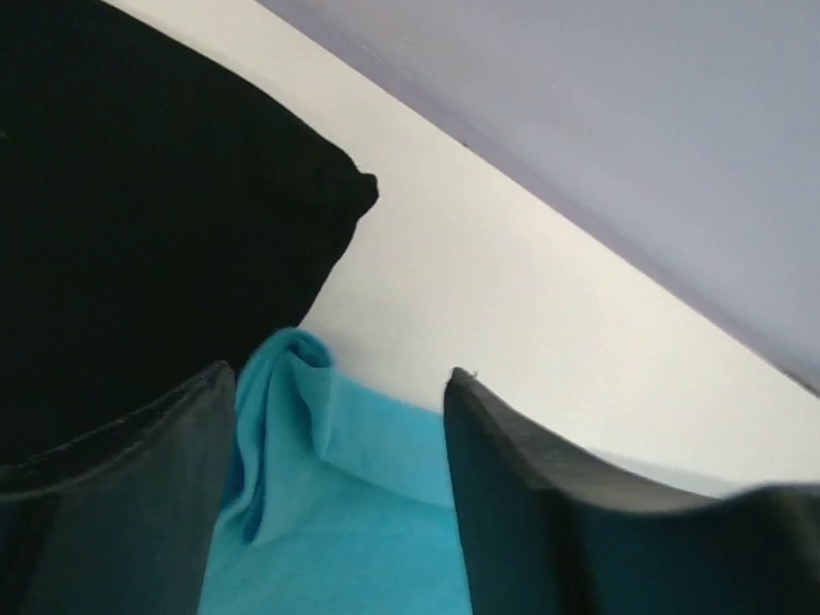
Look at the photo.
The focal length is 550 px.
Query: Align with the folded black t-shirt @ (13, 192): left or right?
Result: Left
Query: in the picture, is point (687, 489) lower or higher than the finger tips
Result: Lower
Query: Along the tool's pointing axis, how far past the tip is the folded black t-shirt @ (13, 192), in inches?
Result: Approximately 1.9 in
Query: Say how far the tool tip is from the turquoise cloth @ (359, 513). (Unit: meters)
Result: Approximately 0.119 m
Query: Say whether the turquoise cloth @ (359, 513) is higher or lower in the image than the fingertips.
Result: Lower
